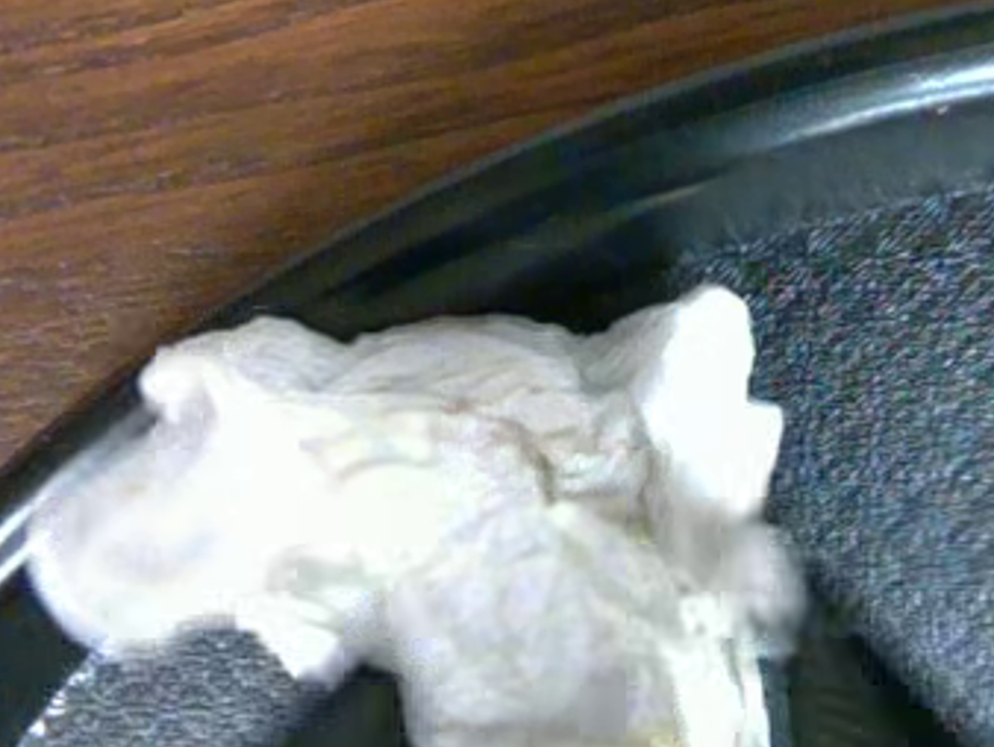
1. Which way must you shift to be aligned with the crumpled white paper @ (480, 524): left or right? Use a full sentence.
To reach the crumpled white paper @ (480, 524), the hand has to go left.
